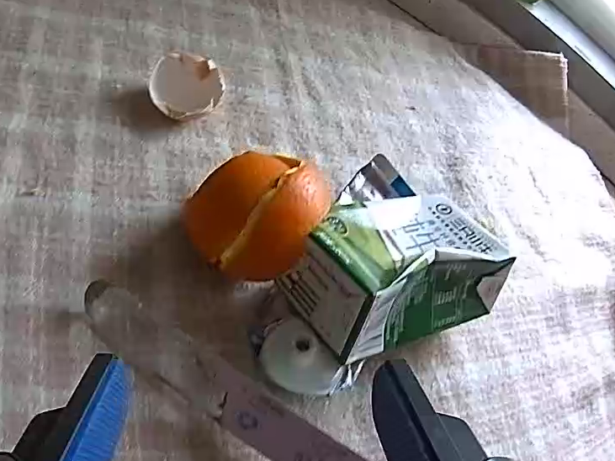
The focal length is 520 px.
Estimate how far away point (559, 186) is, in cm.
39.7
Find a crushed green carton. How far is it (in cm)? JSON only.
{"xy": [401, 278], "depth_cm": 20.7}
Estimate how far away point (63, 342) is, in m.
0.209
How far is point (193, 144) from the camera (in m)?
0.291
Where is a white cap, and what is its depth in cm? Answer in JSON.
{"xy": [301, 357], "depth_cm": 21.8}
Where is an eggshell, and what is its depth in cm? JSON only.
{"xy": [185, 86], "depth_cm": 28.4}
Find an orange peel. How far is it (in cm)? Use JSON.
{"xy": [258, 225], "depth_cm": 21.8}
